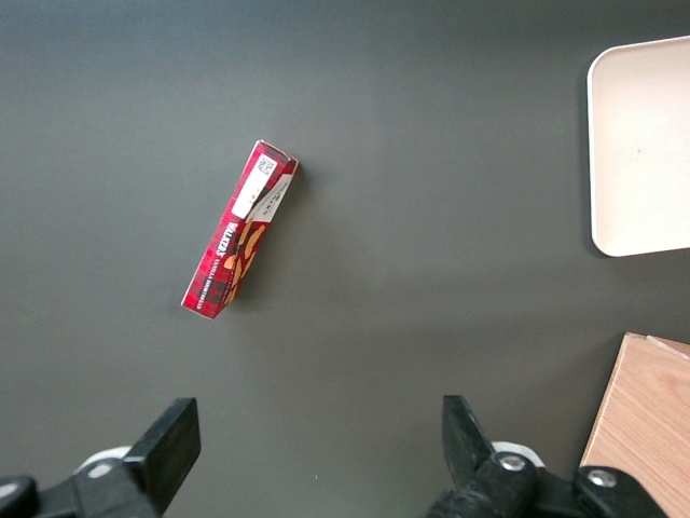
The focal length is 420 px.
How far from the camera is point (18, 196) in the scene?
56.3cm

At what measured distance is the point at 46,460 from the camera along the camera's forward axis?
2.041 ft

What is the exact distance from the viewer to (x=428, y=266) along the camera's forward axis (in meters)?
0.579

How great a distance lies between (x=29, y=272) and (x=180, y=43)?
37.5 centimetres

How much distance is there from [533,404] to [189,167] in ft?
1.943

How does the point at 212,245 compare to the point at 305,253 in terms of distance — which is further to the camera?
the point at 305,253

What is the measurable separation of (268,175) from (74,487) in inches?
15.28

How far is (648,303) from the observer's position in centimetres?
58.8

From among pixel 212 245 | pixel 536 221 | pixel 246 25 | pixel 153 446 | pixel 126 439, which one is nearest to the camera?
pixel 153 446

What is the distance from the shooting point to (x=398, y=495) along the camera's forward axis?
64.1cm

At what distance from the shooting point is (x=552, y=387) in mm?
608

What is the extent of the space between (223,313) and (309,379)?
0.156 m

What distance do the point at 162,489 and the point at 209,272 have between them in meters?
0.383

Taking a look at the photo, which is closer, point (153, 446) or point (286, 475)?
point (153, 446)

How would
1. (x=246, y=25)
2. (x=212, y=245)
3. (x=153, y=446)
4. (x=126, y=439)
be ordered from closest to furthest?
1. (x=153, y=446)
2. (x=212, y=245)
3. (x=246, y=25)
4. (x=126, y=439)

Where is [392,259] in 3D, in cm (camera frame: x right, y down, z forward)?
(6.2, -0.7, 57.7)

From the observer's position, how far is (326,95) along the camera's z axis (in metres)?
0.541

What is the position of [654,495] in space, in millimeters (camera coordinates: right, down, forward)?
(354, 267, 482)

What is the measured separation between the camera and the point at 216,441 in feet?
2.044

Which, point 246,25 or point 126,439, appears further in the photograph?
point 126,439

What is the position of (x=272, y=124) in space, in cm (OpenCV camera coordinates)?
(-9.9, -18.3, 54.6)

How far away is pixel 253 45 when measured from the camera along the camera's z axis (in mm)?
529

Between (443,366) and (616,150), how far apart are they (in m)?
0.373
